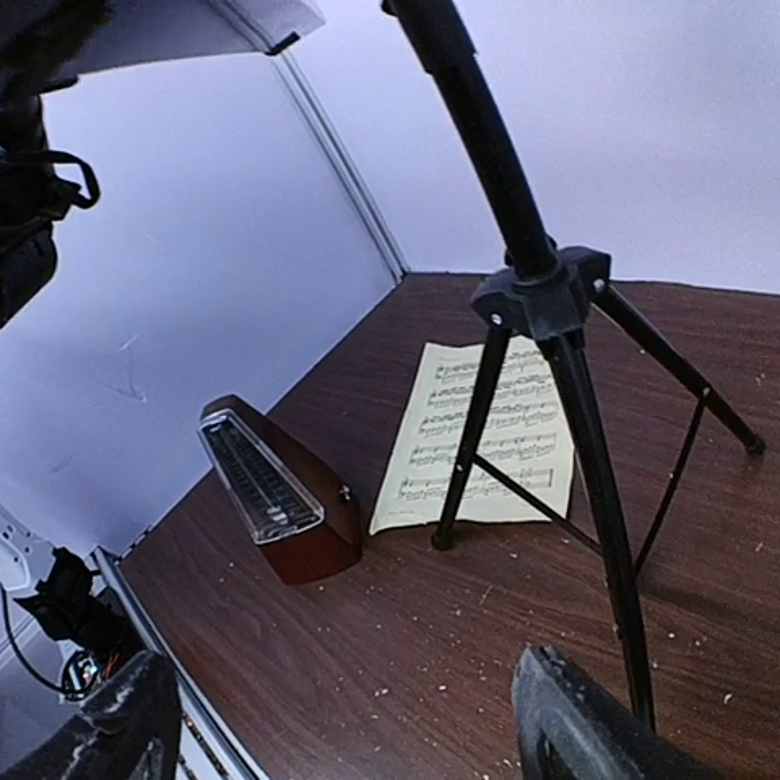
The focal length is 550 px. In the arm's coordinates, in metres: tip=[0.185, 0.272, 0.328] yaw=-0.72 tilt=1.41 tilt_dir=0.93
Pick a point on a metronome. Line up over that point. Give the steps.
Metronome: at (299, 511)
Where the gripper would land: below the image
Error right in the image ≈ -0.168 m
Error up in the image ≈ 0.318 m
Image right, in the arm's axes = (cos(yaw), sin(yaw)) = (cos(-0.72), sin(-0.72)) = (0.752, -0.659)
Image up, in the arm's axes = (-sin(yaw), cos(yaw)) = (0.659, 0.752)
Move = error right · image right + error up · image up = -0.168 · (0.752, -0.659) + 0.318 · (0.659, 0.752) = (0.083, 0.350) m
Goal = tip + move = (0.185, 0.272) + (0.083, 0.350) = (0.268, 0.622) m
Length of the move = √(0.083² + 0.350²) = 0.360 m
Already lined up (within 0.02 m)? 0.360 ≥ 0.02, so no
